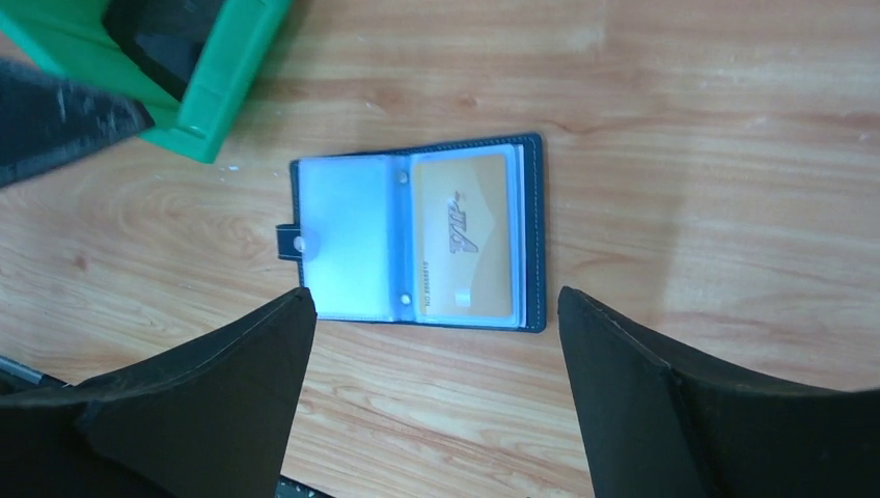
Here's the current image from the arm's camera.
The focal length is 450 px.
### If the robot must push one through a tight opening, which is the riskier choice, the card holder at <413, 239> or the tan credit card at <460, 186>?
the card holder

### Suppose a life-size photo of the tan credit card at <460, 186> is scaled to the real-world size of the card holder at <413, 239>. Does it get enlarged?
yes

